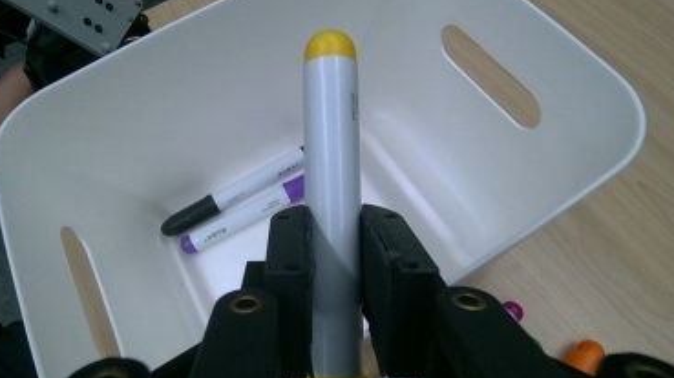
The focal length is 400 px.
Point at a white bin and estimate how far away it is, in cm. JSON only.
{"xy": [163, 123], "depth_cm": 24.8}
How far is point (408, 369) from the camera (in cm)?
7.7
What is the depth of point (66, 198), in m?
0.22
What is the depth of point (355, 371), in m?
0.09
